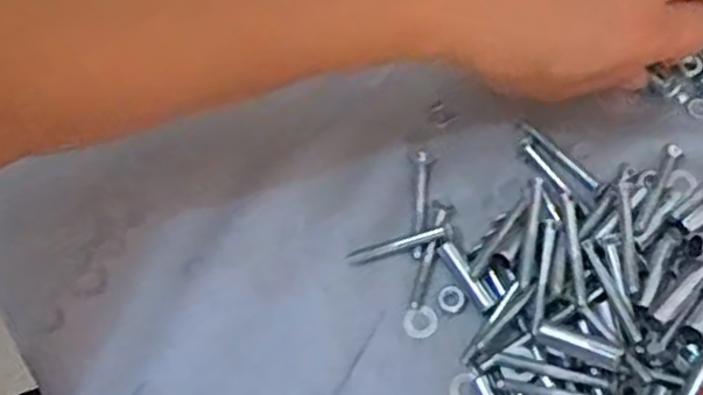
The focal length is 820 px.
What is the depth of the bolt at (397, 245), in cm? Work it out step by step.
Opposite edges: (346, 260), (446, 231)
Actual span ≈ 5.1 cm
Apparent span = sqrt((446 - 346)^2 + (260 - 231)^2) = 104 px
Distance from the camera = focal length * actual span / apparent span = 820 * 5.1 / 104 = 40.2 cm
